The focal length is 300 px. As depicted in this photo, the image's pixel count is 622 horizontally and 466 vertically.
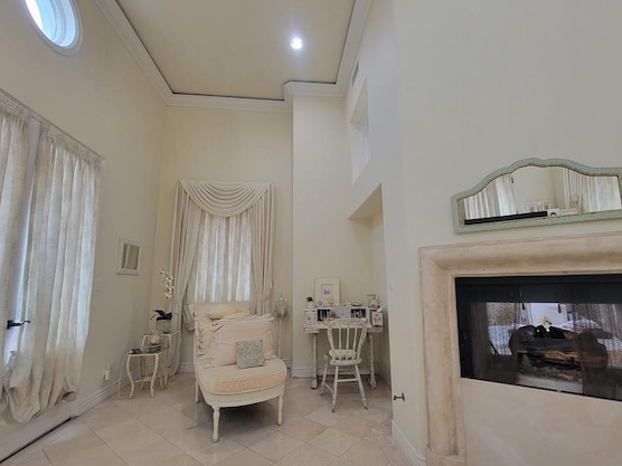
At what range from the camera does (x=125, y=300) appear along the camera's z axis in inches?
156

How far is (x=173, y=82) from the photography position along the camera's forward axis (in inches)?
188

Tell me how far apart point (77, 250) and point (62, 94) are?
1.47 meters

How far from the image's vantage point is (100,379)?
3.46m

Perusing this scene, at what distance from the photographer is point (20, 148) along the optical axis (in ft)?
7.79

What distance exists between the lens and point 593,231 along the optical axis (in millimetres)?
1576

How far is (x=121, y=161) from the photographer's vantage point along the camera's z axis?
385 cm

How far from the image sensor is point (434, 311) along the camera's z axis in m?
2.00

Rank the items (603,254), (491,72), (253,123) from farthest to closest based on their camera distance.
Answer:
(253,123), (491,72), (603,254)

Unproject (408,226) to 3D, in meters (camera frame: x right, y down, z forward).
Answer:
(0.74, -0.06, 2.22)

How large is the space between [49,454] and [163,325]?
5.76 ft

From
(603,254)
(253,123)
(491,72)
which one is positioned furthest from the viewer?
(253,123)

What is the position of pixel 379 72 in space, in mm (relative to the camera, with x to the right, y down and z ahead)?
(704, -1639, 2957)

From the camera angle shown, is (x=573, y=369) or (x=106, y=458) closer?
(x=573, y=369)

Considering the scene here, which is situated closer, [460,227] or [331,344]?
[460,227]

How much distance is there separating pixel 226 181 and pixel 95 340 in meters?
2.77

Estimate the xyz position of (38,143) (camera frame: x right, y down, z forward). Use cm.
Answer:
(-227, -76, 260)

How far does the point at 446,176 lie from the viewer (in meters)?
2.10

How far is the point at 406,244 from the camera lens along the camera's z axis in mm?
2241

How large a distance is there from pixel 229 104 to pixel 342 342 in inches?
169

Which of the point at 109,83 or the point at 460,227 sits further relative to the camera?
the point at 109,83

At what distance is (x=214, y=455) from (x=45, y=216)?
238 centimetres

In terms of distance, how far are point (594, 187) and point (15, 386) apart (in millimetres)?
4037
